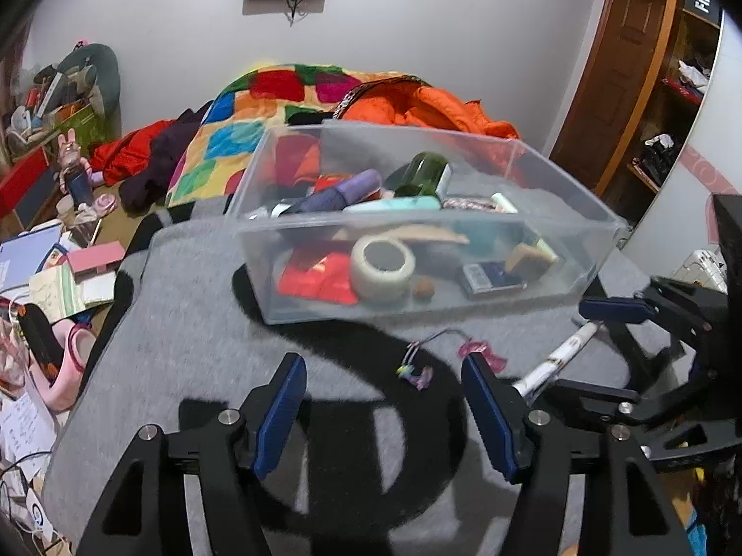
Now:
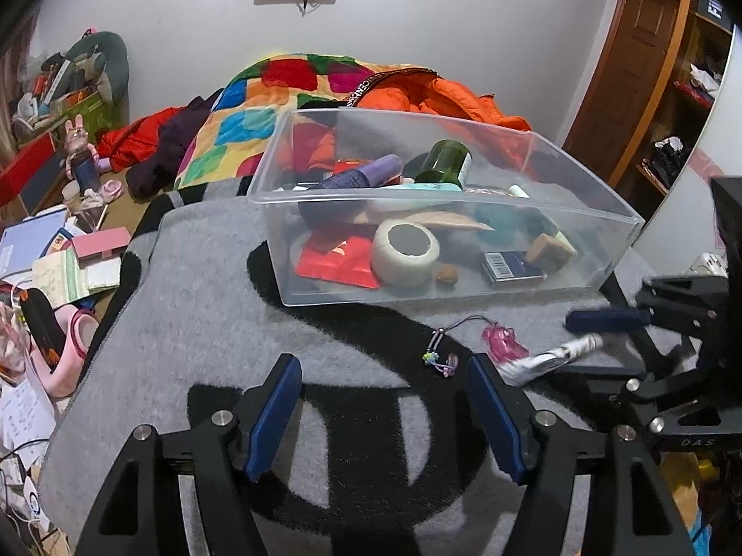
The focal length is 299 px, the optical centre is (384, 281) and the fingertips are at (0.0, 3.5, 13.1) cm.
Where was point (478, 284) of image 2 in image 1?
[456, 296]
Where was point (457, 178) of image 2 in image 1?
[435, 191]
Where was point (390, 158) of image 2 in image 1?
[369, 173]
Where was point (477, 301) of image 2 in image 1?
[455, 313]
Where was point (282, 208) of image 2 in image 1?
[257, 233]
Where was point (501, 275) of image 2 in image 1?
[479, 286]
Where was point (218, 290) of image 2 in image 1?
[205, 309]
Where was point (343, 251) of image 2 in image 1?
[323, 268]
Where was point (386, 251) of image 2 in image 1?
[362, 268]
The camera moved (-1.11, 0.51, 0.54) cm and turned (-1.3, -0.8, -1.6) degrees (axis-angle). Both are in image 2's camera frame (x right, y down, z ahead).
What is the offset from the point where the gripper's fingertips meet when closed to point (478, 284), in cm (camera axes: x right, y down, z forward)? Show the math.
In image 1: (456, 296)
Lens distortion: too large to triangulate
Depth ≈ 17.6 cm
Right of the camera ≈ 5.7 cm
Down from the camera ≈ 0.1 cm
From the fingertips = (right, down, depth) - fingertips = (5.7, 0.1, 17.6) - (0.0, 3.5, 13.1) = (5.7, -3.4, 4.5) cm
If I closed now, would that point be between the fingertips? no
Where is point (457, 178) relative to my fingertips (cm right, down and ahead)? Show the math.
In image 1: (435, 191)
Lens distortion: too large to triangulate
Depth ≈ 22.3 cm
Right of the camera ≈ 5.7 cm
Down from the camera ≈ -8.2 cm
From the fingertips = (right, down, depth) - fingertips = (5.7, -8.2, 22.3) - (0.0, 3.5, 13.1) = (5.7, -11.7, 9.2) cm
If I closed now, would that point be between the fingertips? no
